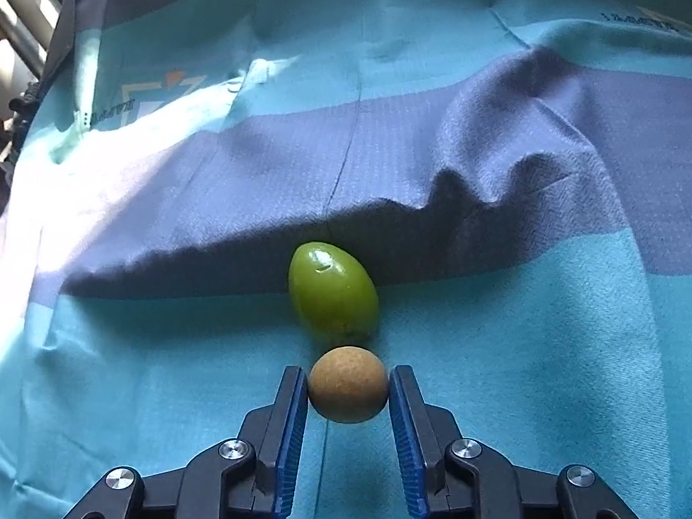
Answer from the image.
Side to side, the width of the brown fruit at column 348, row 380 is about 0.9 in.
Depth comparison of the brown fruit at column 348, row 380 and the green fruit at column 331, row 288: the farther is the green fruit.
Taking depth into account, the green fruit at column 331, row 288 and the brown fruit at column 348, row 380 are 1.7 in apart.
